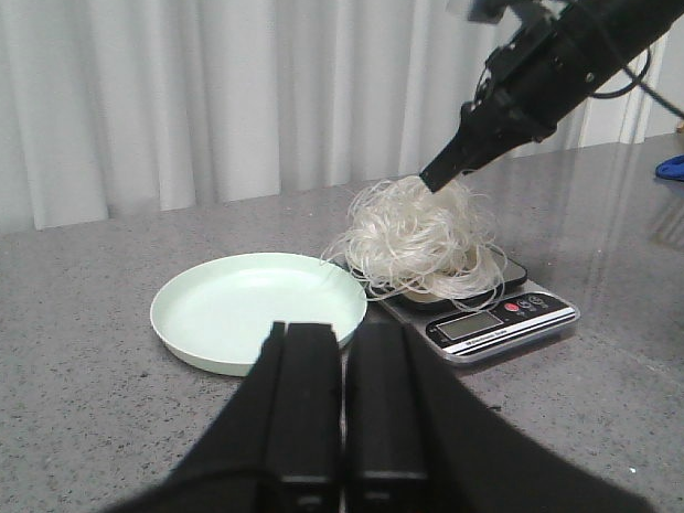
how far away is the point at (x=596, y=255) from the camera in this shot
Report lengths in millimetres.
623 mm.
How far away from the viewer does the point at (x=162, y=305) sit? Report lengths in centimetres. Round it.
47 cm.
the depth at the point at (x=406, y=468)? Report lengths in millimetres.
77 mm.
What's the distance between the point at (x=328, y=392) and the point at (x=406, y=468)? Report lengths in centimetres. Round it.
2 cm.
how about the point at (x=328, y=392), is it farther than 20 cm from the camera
Nope.
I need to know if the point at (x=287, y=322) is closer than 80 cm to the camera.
Yep.
